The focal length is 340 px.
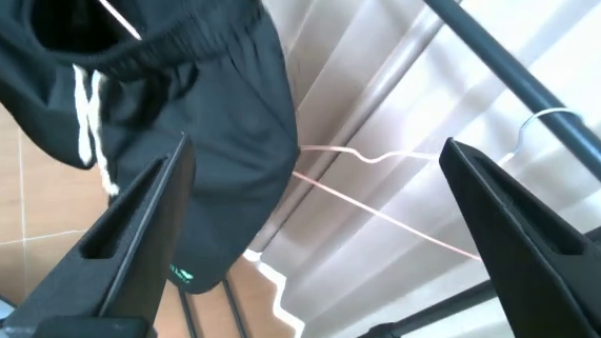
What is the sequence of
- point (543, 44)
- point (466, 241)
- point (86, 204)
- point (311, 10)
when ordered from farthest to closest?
1. point (86, 204)
2. point (311, 10)
3. point (466, 241)
4. point (543, 44)

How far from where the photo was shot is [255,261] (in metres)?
1.382

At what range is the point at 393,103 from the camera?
30.25 inches

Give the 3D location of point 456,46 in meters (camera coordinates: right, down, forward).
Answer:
(0.286, -0.225, 0.623)

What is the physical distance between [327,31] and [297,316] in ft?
3.428

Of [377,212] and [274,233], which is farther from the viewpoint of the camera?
[274,233]

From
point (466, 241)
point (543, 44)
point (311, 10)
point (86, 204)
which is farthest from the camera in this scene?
point (86, 204)

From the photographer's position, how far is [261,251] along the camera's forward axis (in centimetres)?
141.0

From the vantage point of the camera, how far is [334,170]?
0.988 meters

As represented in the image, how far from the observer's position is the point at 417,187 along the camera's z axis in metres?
0.761

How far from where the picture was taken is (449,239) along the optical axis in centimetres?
72.0

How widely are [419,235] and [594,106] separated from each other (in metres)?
0.392

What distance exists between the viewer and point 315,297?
4.008 ft

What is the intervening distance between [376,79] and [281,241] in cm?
72.5

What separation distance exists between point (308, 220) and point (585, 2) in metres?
0.863

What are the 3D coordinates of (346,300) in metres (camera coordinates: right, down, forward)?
(0.147, 0.420, 1.084)

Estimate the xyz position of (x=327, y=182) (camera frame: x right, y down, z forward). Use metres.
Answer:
(0.081, 0.041, 1.015)

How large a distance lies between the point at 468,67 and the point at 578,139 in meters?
0.356

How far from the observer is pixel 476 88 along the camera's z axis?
608 millimetres

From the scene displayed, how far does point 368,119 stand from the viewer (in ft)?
2.768

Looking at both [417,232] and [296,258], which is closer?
[417,232]

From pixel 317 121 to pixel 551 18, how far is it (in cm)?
60.7

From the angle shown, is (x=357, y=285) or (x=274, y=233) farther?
(x=274, y=233)
